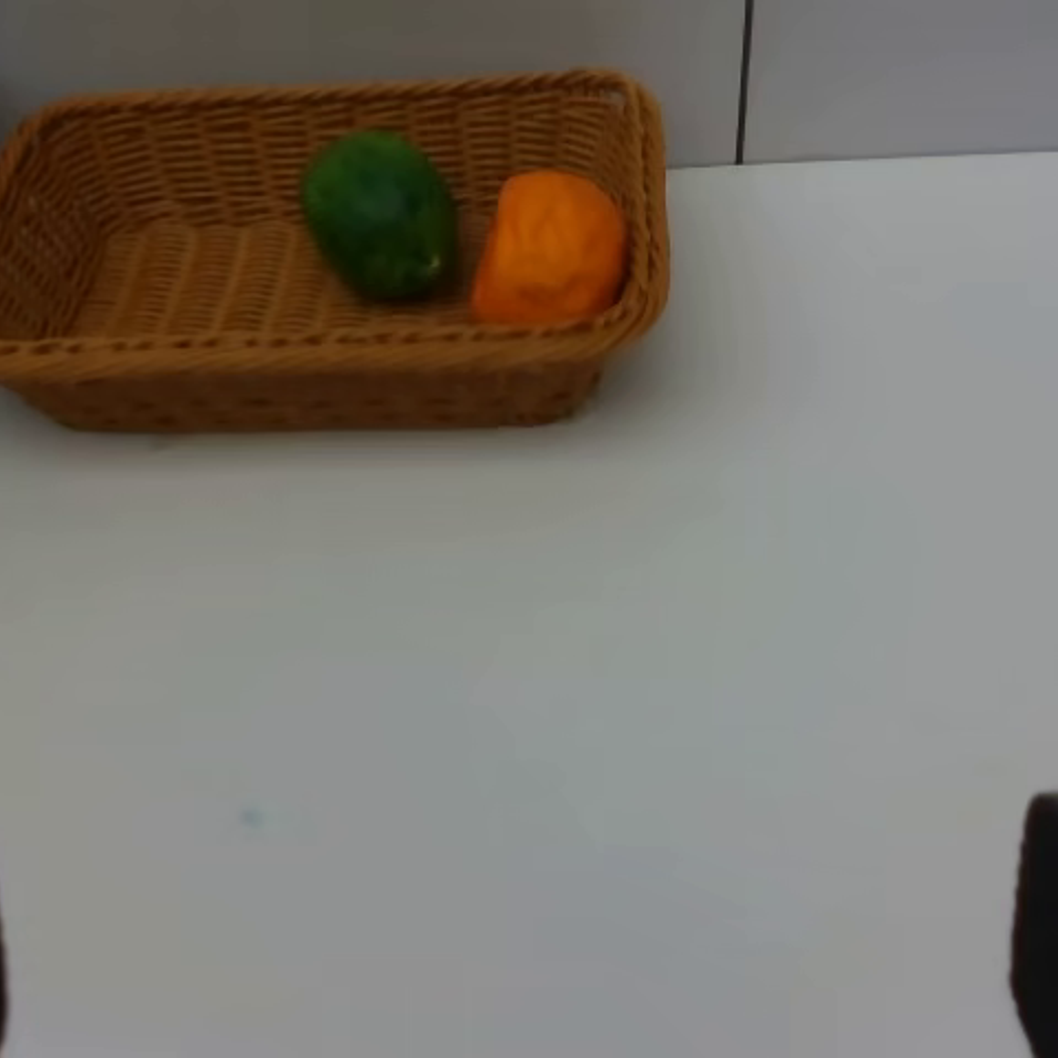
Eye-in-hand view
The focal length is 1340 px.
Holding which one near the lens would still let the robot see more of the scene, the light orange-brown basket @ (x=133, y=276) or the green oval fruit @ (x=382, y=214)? the green oval fruit
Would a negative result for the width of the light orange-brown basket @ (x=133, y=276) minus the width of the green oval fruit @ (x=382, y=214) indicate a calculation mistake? yes
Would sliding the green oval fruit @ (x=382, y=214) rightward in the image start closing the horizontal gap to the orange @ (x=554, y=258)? yes
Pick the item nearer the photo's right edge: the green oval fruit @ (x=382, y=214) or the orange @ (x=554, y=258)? the orange
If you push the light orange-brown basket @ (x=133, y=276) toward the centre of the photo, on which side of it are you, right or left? left
